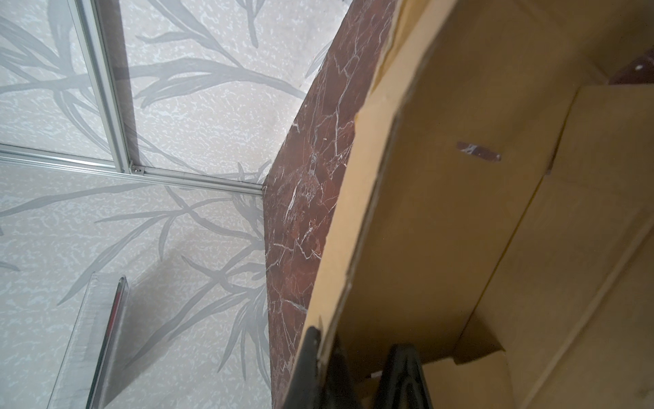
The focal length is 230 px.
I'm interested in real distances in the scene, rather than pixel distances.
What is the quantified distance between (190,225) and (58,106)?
37.3cm

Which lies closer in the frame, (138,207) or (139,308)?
(139,308)

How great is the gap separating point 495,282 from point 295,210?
1.317ft

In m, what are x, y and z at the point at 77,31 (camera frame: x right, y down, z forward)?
(-0.401, -0.270, 0.381)

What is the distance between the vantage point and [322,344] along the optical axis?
0.075 meters

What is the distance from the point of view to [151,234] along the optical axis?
64.7cm

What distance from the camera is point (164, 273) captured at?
2.046ft

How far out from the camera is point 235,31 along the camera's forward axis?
0.441 m

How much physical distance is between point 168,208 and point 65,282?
0.864 ft

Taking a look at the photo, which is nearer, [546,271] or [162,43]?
[546,271]

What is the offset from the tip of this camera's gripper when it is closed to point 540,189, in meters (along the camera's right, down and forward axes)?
(0.151, -0.061, 0.062)

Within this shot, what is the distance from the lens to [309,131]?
0.493 m

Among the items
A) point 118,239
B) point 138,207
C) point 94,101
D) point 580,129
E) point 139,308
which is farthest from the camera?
point 138,207

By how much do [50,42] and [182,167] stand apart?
1.156ft

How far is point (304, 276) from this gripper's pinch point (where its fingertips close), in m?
0.365

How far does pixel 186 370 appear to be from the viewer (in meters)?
0.560

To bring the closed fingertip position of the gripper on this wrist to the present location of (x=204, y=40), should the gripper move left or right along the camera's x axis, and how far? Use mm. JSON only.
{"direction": "left", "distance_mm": 224}

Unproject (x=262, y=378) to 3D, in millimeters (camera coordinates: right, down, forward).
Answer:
(-154, 435, 624)

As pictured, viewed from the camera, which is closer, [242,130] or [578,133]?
[578,133]

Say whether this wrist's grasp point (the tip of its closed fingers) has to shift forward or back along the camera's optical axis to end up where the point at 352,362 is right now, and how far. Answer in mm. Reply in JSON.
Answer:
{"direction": "forward", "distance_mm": 36}

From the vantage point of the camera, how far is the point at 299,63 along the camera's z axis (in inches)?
20.05

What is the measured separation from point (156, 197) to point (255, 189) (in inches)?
11.73

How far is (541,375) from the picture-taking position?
15.1cm

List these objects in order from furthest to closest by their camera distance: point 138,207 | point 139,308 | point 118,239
point 138,207 → point 118,239 → point 139,308

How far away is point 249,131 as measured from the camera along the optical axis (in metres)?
0.643

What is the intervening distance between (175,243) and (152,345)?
24.2 cm

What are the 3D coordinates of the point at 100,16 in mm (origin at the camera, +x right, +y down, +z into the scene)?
(-367, -297, 386)
